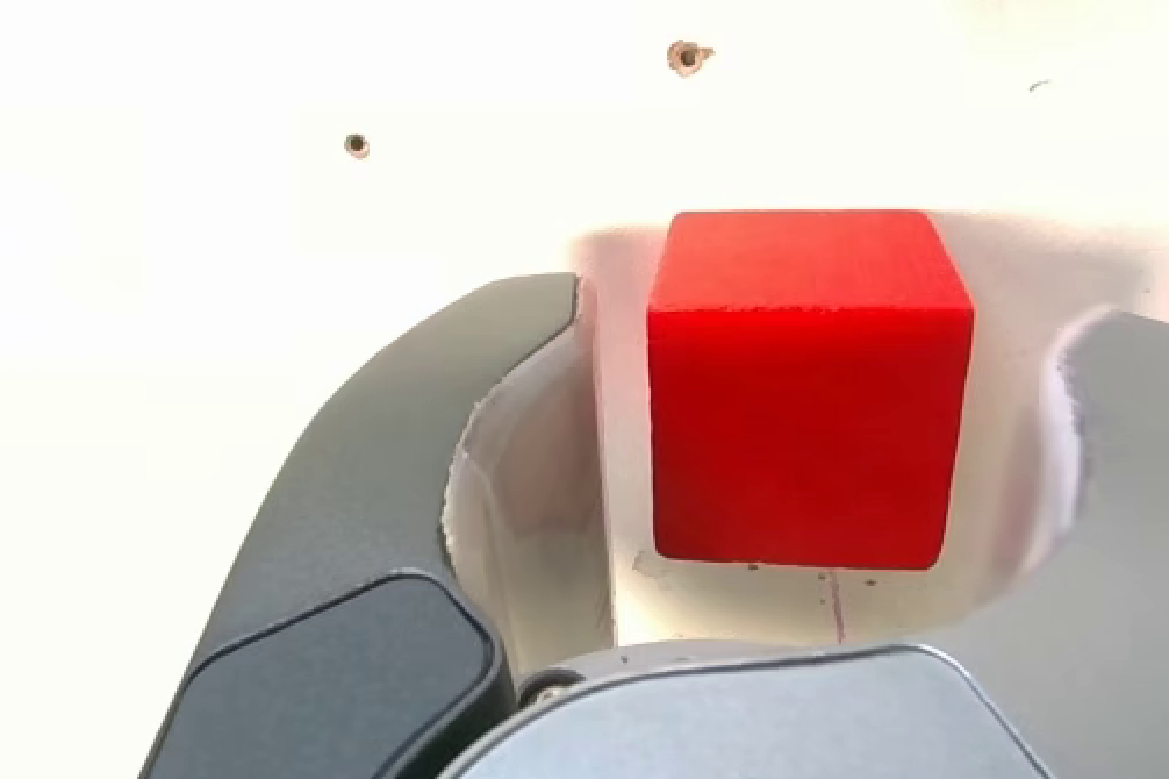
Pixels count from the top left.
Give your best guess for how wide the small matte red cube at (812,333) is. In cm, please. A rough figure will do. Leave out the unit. 4
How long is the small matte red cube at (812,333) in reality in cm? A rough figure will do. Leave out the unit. 5
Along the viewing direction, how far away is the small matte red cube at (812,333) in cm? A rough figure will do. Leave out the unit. 11
